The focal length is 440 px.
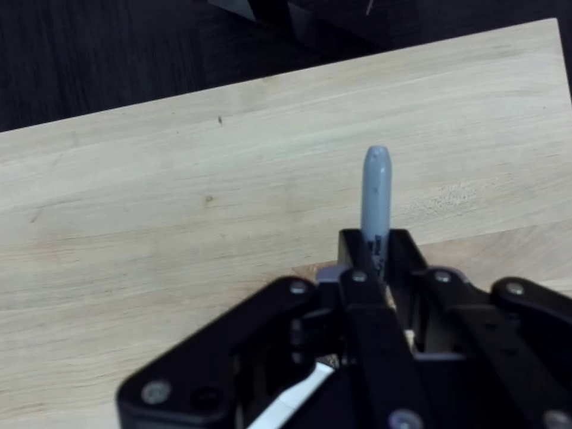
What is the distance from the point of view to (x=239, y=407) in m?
0.090

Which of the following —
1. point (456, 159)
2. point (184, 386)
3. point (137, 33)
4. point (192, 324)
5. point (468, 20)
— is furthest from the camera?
point (137, 33)

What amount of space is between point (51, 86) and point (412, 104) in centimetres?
126.3

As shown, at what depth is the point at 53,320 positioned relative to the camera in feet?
1.209

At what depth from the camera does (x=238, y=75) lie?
4.047ft

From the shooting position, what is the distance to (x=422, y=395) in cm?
7.4

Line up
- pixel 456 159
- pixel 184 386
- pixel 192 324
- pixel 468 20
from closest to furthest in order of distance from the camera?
pixel 184 386 → pixel 456 159 → pixel 192 324 → pixel 468 20

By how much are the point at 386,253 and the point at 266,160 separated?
0.649 feet

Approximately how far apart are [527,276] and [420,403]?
0.303m

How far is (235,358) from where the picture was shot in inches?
3.69

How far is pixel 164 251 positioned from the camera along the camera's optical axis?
35.7 cm

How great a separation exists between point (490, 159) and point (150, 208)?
0.269m

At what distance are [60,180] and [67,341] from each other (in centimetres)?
13.4

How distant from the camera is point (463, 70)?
330 mm

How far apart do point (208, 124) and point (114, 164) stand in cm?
8.4

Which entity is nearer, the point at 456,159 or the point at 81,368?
the point at 456,159

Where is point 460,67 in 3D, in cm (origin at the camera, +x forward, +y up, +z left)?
(33.0, 11.2, -13.3)

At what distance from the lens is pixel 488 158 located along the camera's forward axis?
1.082ft

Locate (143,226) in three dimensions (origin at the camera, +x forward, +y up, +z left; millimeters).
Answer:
(359, -9, 116)

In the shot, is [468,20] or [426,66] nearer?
[426,66]

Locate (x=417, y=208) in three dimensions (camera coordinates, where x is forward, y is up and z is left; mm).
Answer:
(336, 4, -102)

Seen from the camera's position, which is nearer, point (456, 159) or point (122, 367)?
point (456, 159)

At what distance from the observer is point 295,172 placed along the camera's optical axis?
34.5cm
